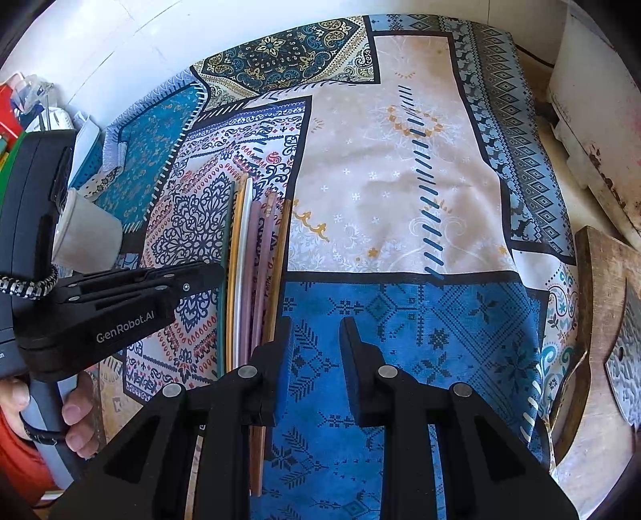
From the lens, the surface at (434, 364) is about 131 millimeters away.
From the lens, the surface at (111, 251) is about 225 millimeters away.
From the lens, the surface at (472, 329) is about 131 millimeters away.
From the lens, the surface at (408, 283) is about 150 millimeters away.
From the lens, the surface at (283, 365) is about 87 millimeters away.
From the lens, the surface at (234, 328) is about 162 millimeters away.
